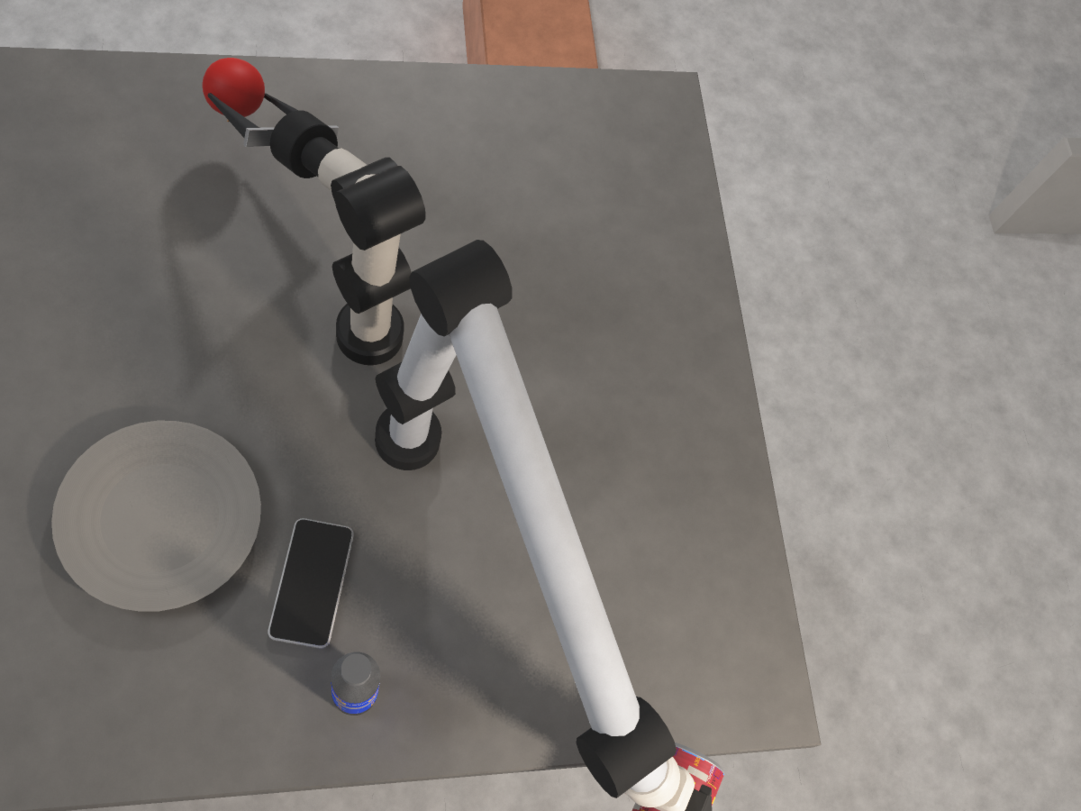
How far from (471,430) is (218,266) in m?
0.39

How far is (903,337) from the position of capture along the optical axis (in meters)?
2.59

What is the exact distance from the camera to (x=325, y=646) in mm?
1250

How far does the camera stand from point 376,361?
4.571 feet

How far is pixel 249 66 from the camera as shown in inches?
55.10

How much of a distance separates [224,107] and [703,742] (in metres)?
0.96

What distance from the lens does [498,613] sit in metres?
1.30

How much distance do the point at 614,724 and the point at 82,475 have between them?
0.70 m

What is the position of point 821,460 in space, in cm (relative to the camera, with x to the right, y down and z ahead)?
(61.7, 12.2, 242.3)

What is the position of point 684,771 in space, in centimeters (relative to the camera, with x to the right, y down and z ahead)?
(14.0, 35.6, 107.1)

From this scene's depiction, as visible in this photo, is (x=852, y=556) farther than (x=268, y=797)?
Yes

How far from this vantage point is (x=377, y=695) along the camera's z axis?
4.083 feet

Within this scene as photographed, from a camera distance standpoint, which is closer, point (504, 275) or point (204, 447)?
point (504, 275)

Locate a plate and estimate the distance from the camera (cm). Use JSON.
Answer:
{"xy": [156, 515], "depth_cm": 128.0}

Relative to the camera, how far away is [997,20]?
3061 mm

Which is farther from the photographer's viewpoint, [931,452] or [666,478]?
[931,452]

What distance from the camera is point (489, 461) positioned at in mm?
1378

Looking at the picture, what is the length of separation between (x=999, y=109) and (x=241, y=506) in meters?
2.44
